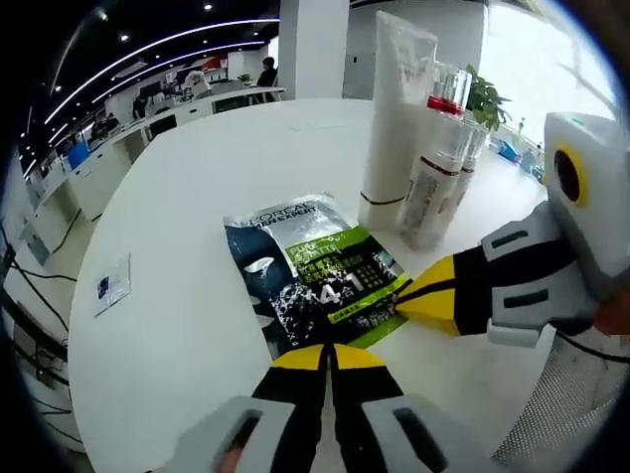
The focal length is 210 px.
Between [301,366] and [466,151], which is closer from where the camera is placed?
[301,366]

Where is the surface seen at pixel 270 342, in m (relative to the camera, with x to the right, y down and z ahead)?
(-0.028, 0.065, 0.117)

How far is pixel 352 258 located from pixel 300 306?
58 mm

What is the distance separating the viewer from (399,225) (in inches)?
7.18

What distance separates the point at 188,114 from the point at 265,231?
7.260 ft

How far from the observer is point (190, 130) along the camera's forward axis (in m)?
0.560

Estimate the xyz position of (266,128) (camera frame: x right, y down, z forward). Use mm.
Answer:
(-120, -265, 458)

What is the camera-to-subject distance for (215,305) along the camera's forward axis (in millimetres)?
137

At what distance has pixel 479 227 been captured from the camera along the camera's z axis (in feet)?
0.683

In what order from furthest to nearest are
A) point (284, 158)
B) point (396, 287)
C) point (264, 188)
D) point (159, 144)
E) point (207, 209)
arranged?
point (159, 144), point (284, 158), point (264, 188), point (207, 209), point (396, 287)

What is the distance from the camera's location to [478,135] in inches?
4.31

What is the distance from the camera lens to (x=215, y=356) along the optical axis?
0.109 metres

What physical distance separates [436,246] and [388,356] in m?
0.121

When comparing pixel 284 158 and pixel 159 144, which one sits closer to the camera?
pixel 284 158

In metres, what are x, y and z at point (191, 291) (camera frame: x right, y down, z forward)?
(-0.100, 0.043, 0.144)

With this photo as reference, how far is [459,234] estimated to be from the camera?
197mm

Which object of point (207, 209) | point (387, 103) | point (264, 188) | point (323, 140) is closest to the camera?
point (387, 103)

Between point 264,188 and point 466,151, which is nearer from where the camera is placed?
point 466,151

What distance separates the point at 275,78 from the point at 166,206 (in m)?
3.170

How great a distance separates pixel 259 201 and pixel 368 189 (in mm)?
122

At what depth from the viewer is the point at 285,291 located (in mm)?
143

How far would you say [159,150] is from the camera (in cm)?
44.1

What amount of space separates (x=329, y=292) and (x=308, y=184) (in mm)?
154
